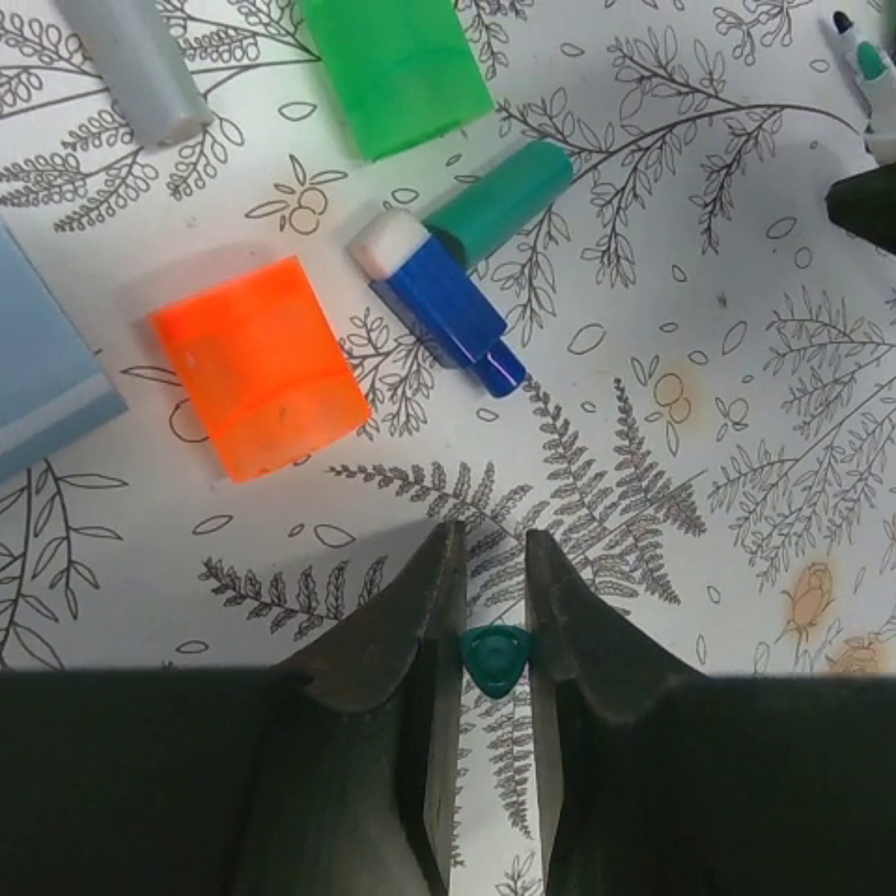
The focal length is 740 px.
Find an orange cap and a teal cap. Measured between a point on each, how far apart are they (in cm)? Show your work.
Orange cap: at (266, 374), depth ≈ 12.0 cm
Teal cap: at (486, 215), depth ≈ 13.8 cm
Offset across the image ≈ 4.8 cm
Depth offset = 13.8 - 12.0 = 1.8 cm
Distance = sqrt(offset across the image^2 + depth offset^2) = sqrt(4.8^2 + 1.8^2) = 5.1 cm
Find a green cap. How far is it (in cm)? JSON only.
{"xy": [402, 70], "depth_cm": 12.5}
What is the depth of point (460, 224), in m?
0.14
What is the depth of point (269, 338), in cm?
11.9
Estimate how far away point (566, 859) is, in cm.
7.3
